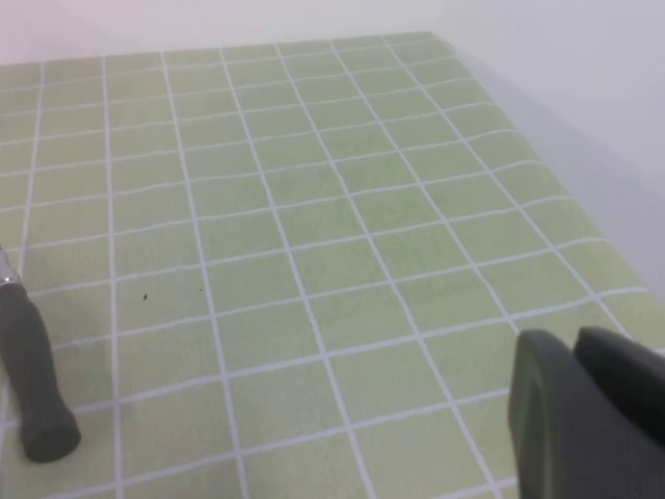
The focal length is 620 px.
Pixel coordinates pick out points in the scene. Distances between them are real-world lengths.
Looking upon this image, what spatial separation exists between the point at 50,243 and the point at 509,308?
0.254 meters

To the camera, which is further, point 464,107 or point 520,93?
point 520,93

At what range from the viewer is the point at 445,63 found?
520 millimetres

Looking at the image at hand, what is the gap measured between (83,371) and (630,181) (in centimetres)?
59.3

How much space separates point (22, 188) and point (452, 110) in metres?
0.300

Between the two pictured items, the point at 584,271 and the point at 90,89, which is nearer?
the point at 584,271

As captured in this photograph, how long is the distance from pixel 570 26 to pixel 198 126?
34.5cm

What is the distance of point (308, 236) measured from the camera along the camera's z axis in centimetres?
36.2

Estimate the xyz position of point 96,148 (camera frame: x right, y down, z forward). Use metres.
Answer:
(-0.154, -0.073, 0.426)

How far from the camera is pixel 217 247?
13.96 inches

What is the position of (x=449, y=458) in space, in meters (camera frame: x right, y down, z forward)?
(0.052, 0.084, 0.261)

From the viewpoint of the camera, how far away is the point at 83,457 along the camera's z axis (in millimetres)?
259

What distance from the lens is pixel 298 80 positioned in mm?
500

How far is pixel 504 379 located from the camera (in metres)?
0.290

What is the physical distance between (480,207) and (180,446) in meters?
0.226

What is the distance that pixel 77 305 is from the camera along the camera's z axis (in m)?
0.321

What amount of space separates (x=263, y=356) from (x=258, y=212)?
0.110m

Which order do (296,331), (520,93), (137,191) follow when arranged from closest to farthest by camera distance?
(296,331), (137,191), (520,93)

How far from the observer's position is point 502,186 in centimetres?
39.9

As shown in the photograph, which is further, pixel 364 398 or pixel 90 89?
pixel 90 89

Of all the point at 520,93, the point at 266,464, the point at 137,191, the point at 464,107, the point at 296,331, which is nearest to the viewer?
the point at 266,464

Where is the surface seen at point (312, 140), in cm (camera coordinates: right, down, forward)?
(-0.8, -8.1, 43.8)

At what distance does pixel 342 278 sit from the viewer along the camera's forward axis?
337 millimetres
